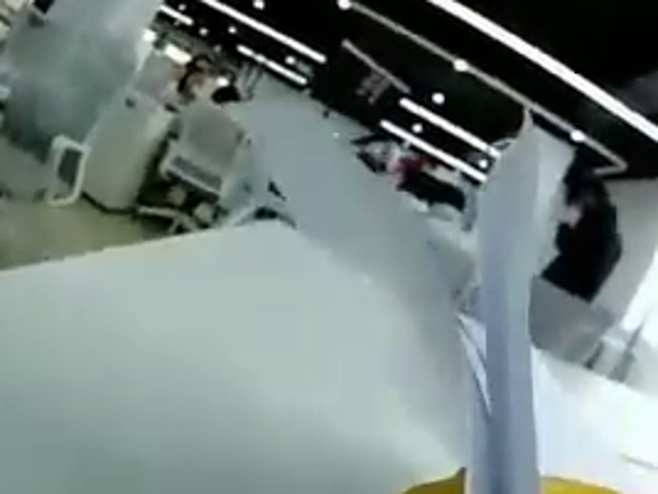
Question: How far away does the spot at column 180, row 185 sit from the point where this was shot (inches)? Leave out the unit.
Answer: 137.3

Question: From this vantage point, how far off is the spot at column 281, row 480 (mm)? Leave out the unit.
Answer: 204

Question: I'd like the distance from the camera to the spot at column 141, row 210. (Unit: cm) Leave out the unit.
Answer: 371.7

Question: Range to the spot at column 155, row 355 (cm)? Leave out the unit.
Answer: 26.0

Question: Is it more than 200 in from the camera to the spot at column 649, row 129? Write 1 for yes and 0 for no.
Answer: 0

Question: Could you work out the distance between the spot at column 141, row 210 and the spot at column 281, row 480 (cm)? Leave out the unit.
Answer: 380.3

